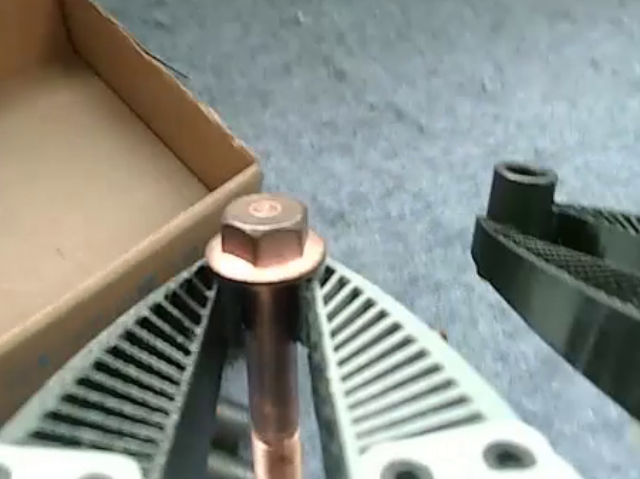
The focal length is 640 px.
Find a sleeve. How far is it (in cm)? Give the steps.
Pixel: (524, 189)
Endpoints: (489, 193), (553, 204)
Size in the image = √((553 - 489)² + (204 - 193)²) = 65 px
Physical size ≈ 1.9 cm
Depth = focal length · physical size / size in the image = 640 · 1.9 / 65 = 18.7 cm
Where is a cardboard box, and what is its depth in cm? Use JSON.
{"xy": [6, 198], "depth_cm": 29.4}
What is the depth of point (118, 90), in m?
0.332
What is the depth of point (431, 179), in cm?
33.2
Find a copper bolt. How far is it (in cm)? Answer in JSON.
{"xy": [266, 253], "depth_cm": 11.7}
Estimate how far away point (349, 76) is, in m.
0.365
